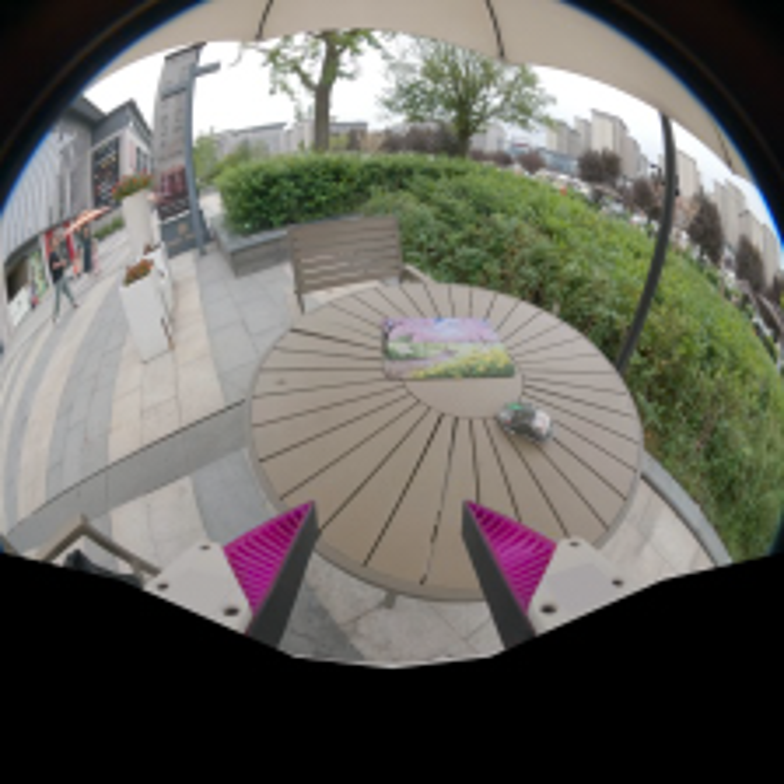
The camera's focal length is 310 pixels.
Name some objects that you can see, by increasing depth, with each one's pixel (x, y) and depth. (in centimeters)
- colorful landscape picture: [414, 348]; 65.6 cm
- brown wooden chair: [344, 250]; 122.3 cm
- white planter: [145, 313]; 163.4 cm
- white planter: [159, 257]; 210.6 cm

